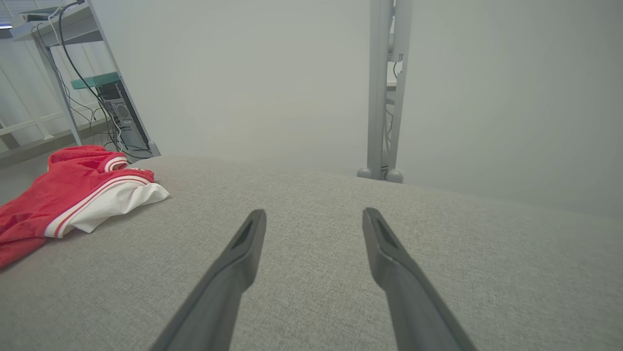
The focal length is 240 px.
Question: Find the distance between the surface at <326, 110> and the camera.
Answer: Around 61.3 cm.

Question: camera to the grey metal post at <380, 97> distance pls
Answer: Roughly 54.3 cm.

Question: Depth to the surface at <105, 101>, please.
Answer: About 151.7 cm from the camera.

